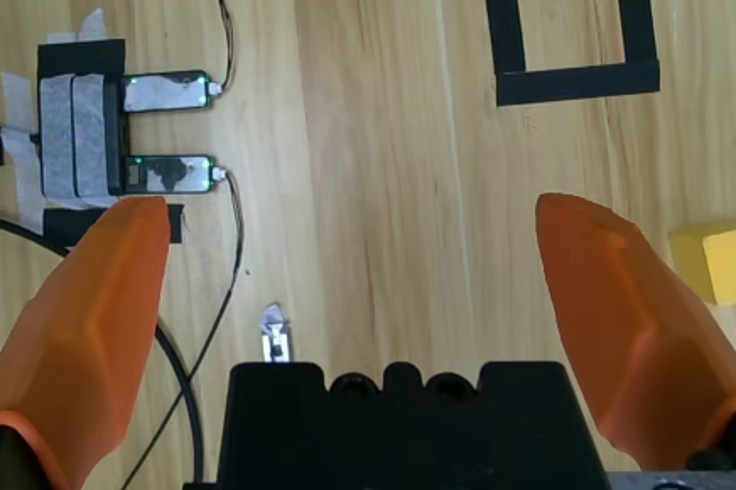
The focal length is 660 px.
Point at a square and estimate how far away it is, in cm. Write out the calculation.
Location: (571, 78)
Edge pixels: (487, 26), (650, 9)
Span in pixels = sqrt((650 - 487)^2 + (26 - 9)^2) = 164 px
True span ≈ 10.2 cm
Depth = focal length * true span / span in pixels = 660 * 10.2 / 164 = 41.0 cm
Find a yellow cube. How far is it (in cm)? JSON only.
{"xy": [730, 262], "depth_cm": 37.0}
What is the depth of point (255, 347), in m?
0.415
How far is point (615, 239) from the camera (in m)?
0.122
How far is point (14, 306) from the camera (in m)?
0.418
